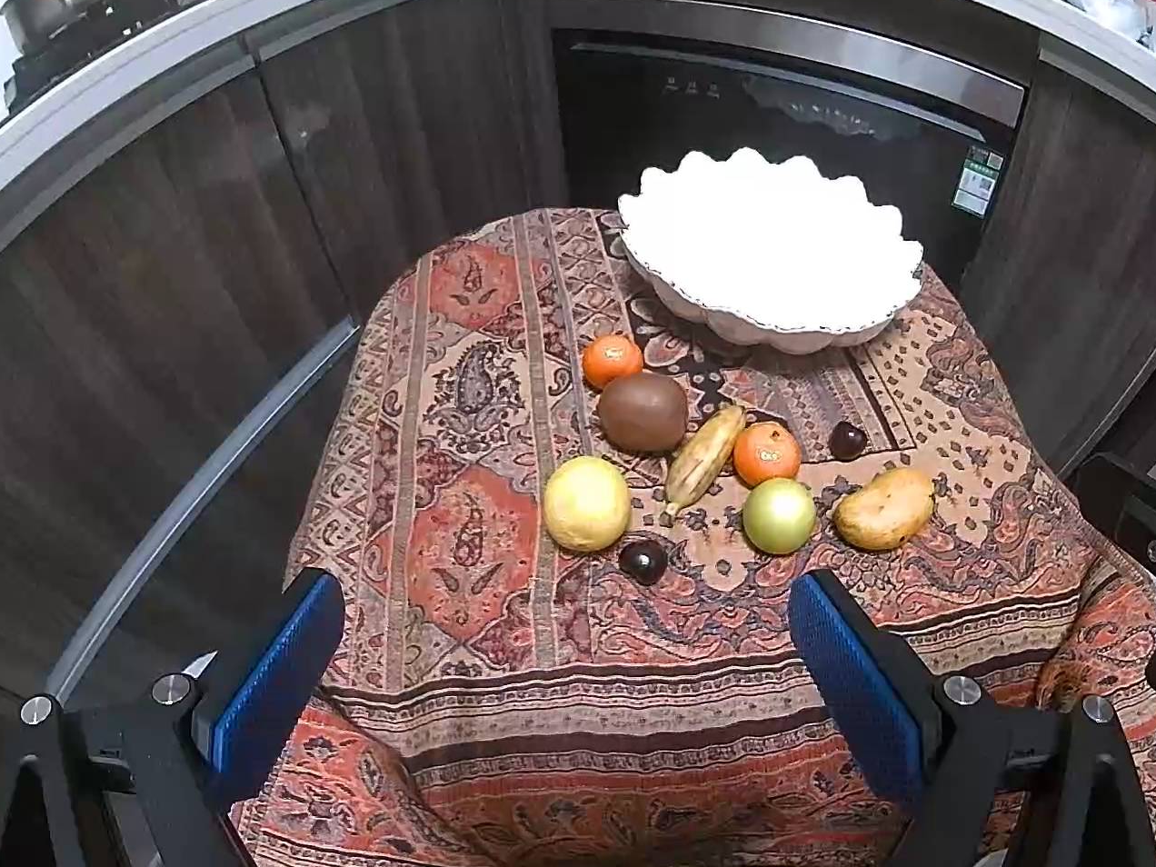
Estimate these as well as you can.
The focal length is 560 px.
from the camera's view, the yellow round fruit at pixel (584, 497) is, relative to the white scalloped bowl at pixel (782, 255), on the left.
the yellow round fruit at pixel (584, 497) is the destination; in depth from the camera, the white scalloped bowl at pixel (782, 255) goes closer
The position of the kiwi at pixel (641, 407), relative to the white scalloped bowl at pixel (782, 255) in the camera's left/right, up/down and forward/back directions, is 6.6 inches left, 6.1 inches down and 5.8 inches back.
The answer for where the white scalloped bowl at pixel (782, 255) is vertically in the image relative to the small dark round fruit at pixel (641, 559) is up.
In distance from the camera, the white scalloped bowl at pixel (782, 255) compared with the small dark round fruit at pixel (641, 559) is farther.
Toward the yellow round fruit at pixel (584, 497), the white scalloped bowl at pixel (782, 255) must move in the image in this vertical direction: down.
